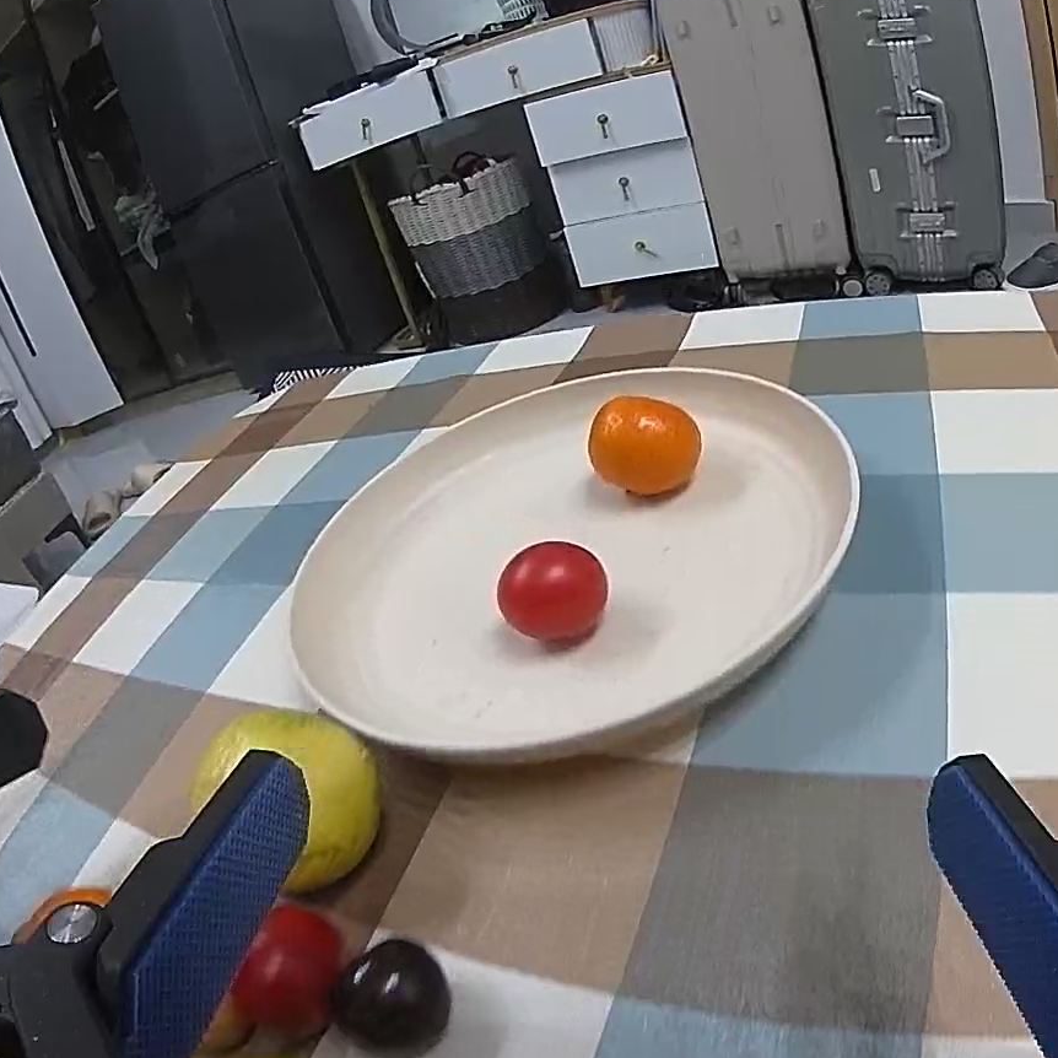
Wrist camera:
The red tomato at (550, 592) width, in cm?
3.5 cm
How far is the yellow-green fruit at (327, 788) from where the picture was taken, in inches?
6.9 in
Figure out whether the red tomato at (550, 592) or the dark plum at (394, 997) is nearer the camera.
the dark plum
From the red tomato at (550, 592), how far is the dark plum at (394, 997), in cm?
13.1 cm
